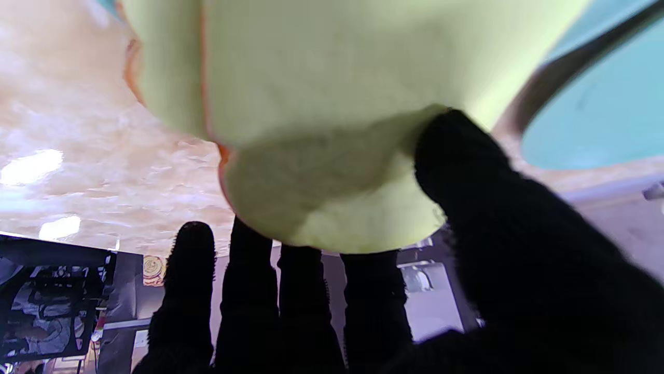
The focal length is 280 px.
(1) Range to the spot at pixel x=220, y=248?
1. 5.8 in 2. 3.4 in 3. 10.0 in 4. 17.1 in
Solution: 4
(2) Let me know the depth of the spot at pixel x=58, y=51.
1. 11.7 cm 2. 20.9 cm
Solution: 1
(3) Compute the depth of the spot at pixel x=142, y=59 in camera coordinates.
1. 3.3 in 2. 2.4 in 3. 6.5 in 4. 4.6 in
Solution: 1
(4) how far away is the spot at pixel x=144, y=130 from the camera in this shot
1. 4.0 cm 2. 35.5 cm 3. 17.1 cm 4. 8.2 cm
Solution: 3
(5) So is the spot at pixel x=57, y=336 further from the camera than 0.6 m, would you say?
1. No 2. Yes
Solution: 2
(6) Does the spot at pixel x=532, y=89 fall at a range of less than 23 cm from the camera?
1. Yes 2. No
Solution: 1
